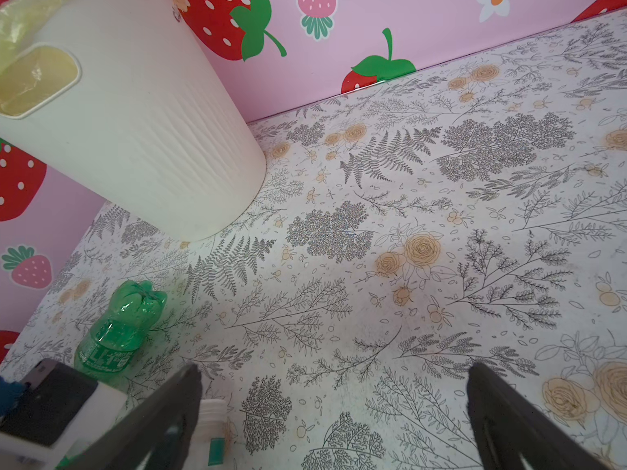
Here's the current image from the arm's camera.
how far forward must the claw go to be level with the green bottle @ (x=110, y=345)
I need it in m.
0.179 m
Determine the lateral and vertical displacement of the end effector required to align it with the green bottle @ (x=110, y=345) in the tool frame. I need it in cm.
Left by 27.4 cm; down by 18.8 cm
